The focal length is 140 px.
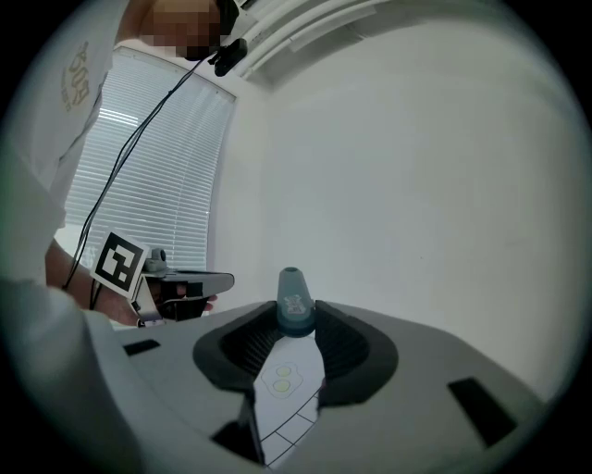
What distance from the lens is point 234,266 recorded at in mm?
674

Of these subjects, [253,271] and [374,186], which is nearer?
[374,186]

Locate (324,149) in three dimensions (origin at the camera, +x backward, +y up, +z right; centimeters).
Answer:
(-57.5, 39.0, 12.6)

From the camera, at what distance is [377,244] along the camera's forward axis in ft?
1.360

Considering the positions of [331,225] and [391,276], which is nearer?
[391,276]

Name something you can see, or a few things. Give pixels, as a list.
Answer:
- knife (294, 300)

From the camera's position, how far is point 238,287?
66.7cm

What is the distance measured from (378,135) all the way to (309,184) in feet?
1.154

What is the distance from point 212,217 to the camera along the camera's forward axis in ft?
2.060

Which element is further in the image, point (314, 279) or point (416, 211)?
point (314, 279)

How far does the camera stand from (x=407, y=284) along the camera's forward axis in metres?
0.342

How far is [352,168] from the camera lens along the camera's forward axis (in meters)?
0.486

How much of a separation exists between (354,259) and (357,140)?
1.549ft

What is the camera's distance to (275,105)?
905 millimetres

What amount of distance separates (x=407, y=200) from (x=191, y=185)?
2.920 ft

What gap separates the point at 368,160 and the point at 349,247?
0.331m

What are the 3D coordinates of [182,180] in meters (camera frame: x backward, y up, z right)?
(-0.535, 0.262, -0.546)

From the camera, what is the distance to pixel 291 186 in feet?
2.218
